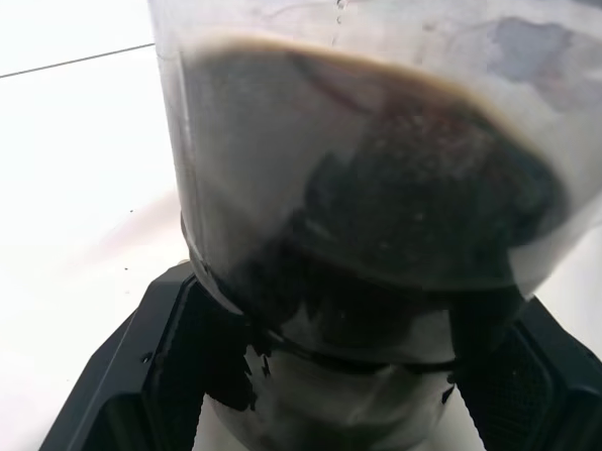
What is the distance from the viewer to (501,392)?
0.231 feet

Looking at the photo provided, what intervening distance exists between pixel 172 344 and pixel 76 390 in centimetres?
2.2

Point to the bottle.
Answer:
[374, 219]

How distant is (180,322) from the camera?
0.066m

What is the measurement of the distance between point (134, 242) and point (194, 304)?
8.4 cm

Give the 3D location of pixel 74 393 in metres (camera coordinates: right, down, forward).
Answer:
(-0.041, 0.031, 0.070)

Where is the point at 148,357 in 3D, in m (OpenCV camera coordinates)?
(-0.023, 0.020, 0.060)

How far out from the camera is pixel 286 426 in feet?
0.237

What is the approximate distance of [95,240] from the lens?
14.1 cm

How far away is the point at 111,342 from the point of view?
0.085 metres

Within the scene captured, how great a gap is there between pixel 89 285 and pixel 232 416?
74 millimetres

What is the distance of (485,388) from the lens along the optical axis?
0.075m

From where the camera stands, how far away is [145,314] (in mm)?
66

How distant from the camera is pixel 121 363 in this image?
5.9 cm

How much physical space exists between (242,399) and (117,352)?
0.090ft
